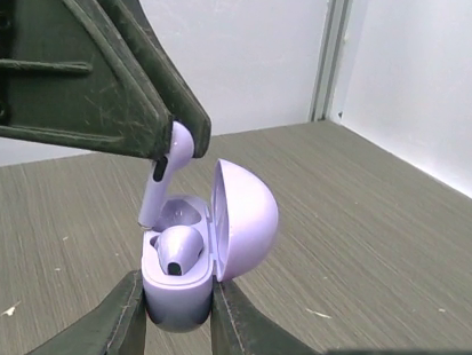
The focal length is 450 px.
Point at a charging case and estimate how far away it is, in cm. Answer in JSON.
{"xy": [238, 230], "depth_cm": 11.9}
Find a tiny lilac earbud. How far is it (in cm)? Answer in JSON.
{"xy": [180, 245], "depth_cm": 12.4}
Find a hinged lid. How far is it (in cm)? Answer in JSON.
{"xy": [242, 202], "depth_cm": 12.3}
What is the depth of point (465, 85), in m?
0.622
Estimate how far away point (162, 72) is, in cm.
14.6
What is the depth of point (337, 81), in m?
0.854
